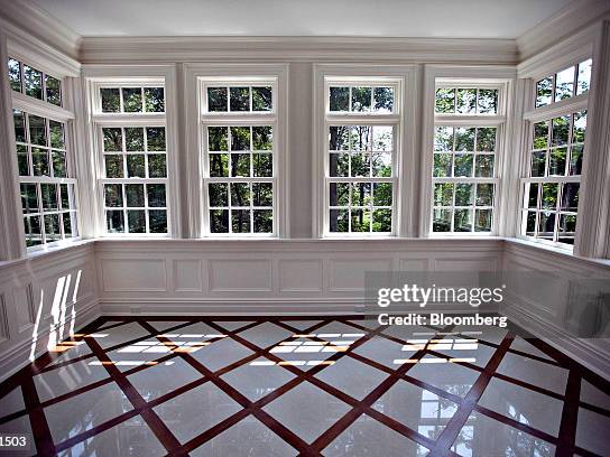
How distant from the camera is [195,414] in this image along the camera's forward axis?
6.47 feet

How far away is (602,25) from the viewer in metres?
2.49

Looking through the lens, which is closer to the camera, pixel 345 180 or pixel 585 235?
pixel 585 235

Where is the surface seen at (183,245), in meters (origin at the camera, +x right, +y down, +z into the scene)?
(-1.35, 0.19, 3.48)

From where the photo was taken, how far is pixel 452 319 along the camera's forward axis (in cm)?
350

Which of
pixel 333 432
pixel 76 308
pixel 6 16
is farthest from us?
pixel 76 308

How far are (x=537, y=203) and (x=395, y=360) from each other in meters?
2.29

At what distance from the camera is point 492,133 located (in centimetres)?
363

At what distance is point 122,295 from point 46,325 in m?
0.79

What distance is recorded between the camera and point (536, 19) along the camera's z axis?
116 inches

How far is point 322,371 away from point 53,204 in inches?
120

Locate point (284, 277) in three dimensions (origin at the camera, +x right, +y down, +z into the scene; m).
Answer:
(-0.24, 0.55, 3.58)

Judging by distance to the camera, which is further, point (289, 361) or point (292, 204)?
point (292, 204)

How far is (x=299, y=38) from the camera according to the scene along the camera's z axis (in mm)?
3265

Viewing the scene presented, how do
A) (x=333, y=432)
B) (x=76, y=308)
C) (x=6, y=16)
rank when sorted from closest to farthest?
(x=333, y=432) < (x=6, y=16) < (x=76, y=308)

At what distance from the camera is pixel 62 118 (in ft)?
10.5

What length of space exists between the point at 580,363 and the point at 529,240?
4.23 ft

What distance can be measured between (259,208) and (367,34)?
6.99 feet

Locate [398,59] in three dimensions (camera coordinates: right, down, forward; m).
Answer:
(0.99, -1.79, 3.36)

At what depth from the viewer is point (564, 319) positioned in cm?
285

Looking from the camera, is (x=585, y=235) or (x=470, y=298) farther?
(x=470, y=298)

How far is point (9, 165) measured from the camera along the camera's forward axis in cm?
250

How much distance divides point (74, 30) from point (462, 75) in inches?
158
